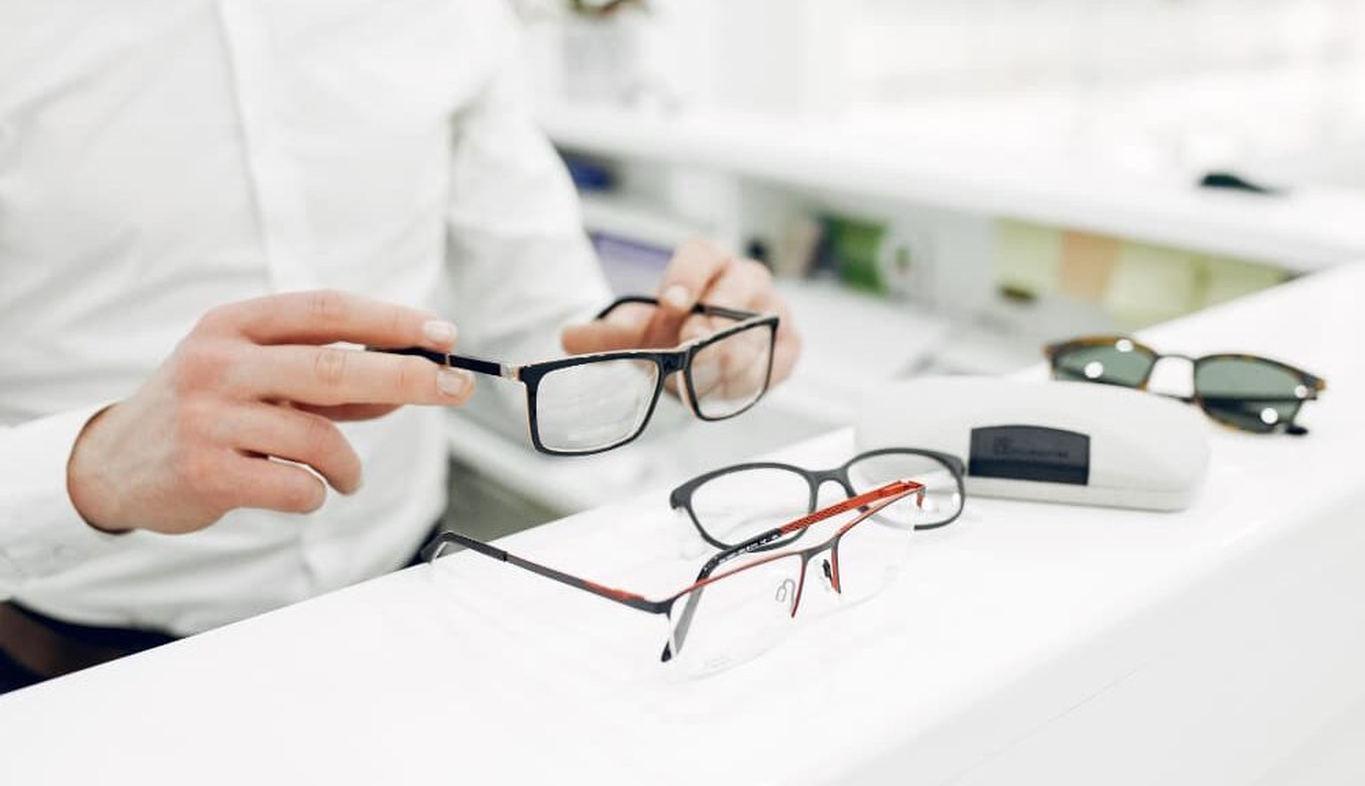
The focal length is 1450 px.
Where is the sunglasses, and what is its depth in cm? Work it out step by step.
Pixel: (1212, 380)
Edge pixels: (1046, 350), (1313, 399)
Apparent span = sqrt((1313 - 1046)^2 + (399 - 350)^2) = 271 px
Real span: about 13.7 cm
Depth = focal length * real span / apparent span = 1450 * 13.7 / 271 = 73.3 cm
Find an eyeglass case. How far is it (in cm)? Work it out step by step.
Pixel: (1049, 440)
Edge pixels: (860, 410), (1207, 461)
Apparent span = sqrt((1207 - 860)^2 + (461 - 410)^2) = 351 px
Real span: about 15.9 cm
Depth = focal length * real span / apparent span = 1450 * 15.9 / 351 = 65.7 cm
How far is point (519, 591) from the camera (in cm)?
61.1
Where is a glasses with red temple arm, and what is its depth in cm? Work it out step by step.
Pixel: (758, 583)
Edge pixels: (426, 558), (905, 550)
Apparent span = sqrt((905 - 426)^2 + (558 - 550)^2) = 479 px
Real span: about 19.0 cm
Depth = focal length * real span / apparent span = 1450 * 19.0 / 479 = 57.5 cm
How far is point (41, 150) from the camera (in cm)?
89.9
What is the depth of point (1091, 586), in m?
0.590
